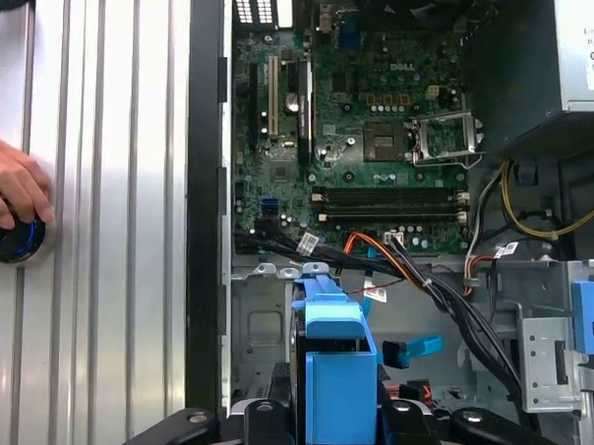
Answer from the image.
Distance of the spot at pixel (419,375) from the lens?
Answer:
0.41 metres.
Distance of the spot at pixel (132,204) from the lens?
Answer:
0.43 metres.
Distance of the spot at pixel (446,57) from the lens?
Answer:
0.43 metres.
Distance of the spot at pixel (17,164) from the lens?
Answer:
0.39 metres.
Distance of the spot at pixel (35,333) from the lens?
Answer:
0.41 metres.
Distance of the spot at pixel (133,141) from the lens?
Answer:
0.44 metres.
